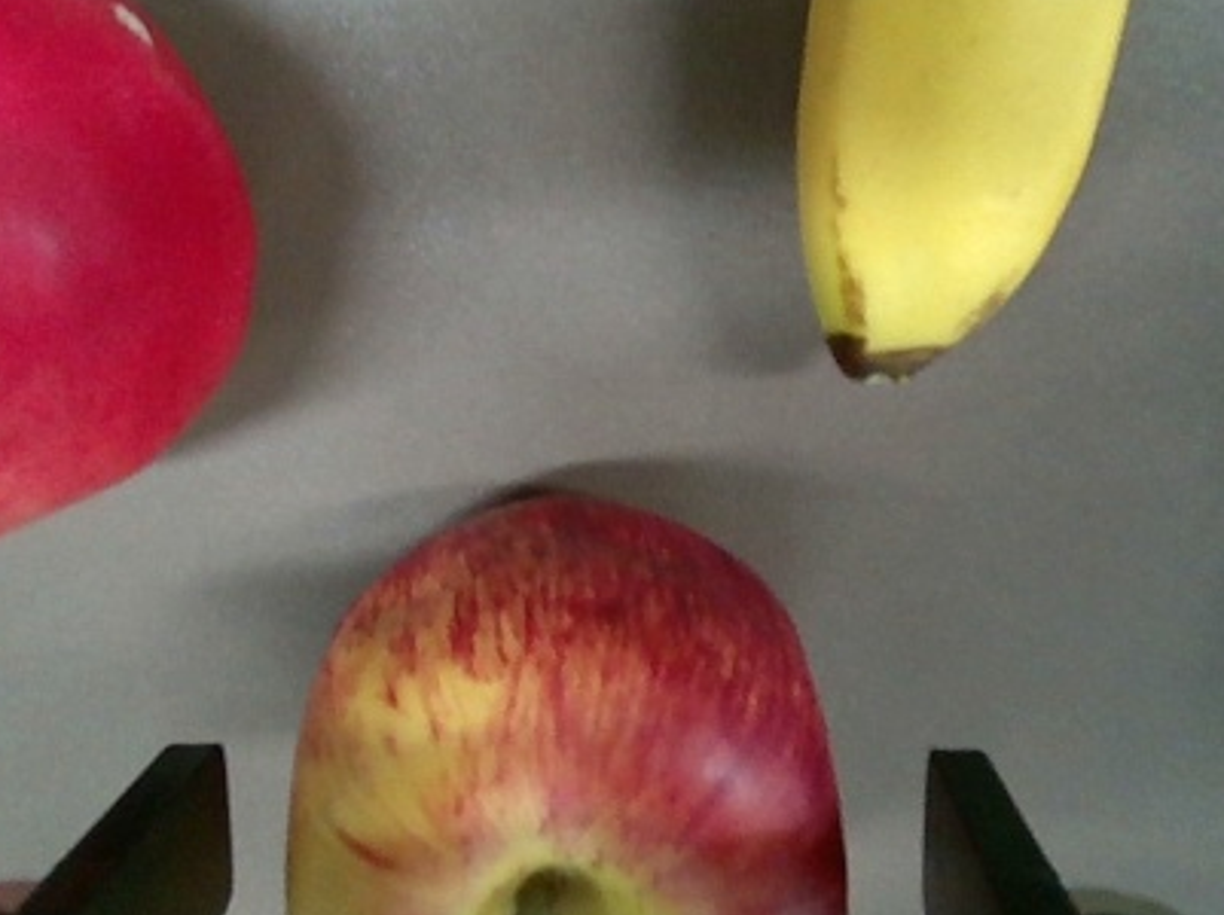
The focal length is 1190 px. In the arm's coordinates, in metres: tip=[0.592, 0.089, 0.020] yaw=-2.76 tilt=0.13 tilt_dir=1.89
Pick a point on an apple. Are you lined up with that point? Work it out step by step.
Apple: pixel (569, 797)
Where the gripper would land: (576, 813)
Offset right in the picture ≈ 0.002 m
Offset up in the picture ≈ 0.026 m
Picture right, in the arm's axes = (cos(yaw), sin(yaw)) = (cos(-2.76), sin(-2.76)) = (-0.928, -0.372)
Picture up, in the arm's axes = (-sin(yaw), cos(yaw)) = (0.372, -0.928)
Move = offset right × picture right + offset up × picture up = 0.002 × (-0.928, -0.372) + 0.026 × (0.372, -0.928) = (0.008, -0.025) m
Target = tip + move = (0.592, 0.089) + (0.008, -0.025) = (0.600, 0.064) m
Distance to move = √(0.008² + (-0.025)²) = 0.026 m
Lined up (within 0.02 m)? 0.026 ≥ 0.02, so no
